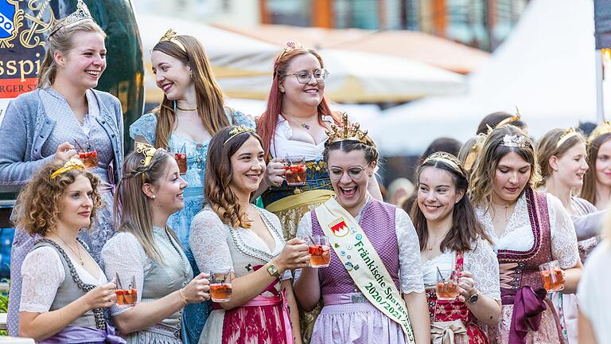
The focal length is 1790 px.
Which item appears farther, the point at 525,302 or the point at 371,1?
the point at 371,1

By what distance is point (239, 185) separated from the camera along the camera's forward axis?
29.7ft

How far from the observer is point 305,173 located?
9.54 m

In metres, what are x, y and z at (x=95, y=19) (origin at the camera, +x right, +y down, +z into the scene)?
(-1.31, -0.95, 11.14)

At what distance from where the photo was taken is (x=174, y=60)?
9947 mm

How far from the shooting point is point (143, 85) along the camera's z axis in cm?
1167

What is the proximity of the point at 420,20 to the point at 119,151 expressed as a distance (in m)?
26.4

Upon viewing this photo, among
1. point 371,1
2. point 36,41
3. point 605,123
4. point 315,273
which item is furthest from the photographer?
point 371,1

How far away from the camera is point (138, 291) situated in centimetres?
831

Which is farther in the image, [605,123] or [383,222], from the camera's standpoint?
[605,123]

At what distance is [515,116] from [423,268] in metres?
2.78

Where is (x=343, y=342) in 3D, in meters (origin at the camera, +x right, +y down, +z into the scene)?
(0.19, 0.84, 8.84)

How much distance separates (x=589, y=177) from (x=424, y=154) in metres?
1.23

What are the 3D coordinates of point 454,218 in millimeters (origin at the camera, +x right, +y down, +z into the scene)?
(803, 251, 9630)

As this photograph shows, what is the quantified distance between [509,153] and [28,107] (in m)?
2.67

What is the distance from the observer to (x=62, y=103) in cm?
933

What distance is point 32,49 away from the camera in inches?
422

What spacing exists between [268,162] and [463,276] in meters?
1.43

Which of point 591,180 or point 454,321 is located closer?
point 454,321

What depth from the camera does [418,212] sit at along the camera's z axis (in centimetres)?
987

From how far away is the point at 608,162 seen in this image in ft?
42.6

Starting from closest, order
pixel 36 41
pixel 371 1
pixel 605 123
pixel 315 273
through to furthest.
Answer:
pixel 315 273 → pixel 36 41 → pixel 605 123 → pixel 371 1

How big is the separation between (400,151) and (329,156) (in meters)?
16.2
